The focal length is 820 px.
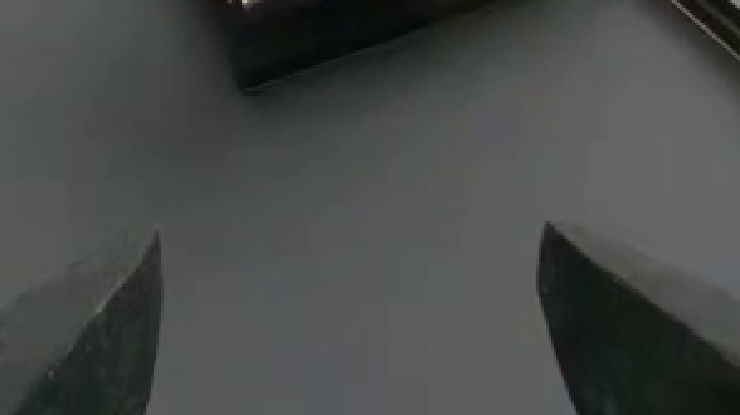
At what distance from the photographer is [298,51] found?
13.52 inches

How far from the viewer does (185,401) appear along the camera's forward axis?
0.841ft

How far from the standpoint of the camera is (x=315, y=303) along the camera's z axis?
279 mm

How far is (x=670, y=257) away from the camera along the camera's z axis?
0.301 meters

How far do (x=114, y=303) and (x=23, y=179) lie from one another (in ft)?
0.792

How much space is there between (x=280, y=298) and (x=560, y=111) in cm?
13.9

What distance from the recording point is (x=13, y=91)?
320 mm

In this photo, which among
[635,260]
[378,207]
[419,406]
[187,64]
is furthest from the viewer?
[187,64]

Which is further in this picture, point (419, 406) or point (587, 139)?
point (587, 139)

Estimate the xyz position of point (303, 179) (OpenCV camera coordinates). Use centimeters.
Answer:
(-2.6, -1.1, 30.7)

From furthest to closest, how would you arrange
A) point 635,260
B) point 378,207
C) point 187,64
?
point 187,64 > point 378,207 > point 635,260

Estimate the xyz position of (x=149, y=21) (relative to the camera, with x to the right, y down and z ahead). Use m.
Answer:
(-0.099, -0.083, 0.350)

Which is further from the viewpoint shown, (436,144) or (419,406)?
(436,144)

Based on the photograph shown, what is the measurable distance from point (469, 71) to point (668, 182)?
0.087 m

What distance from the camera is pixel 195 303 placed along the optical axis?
0.275 meters

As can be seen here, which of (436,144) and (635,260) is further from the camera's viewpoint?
(436,144)

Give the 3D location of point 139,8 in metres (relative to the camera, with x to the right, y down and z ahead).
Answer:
(-0.105, -0.090, 0.353)

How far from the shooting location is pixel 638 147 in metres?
0.328

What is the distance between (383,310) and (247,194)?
0.219 ft

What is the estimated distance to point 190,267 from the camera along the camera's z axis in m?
0.282

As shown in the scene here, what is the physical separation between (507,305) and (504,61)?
11.5 cm

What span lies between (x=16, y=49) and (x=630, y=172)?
258 mm

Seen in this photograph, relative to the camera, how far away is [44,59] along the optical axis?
333mm
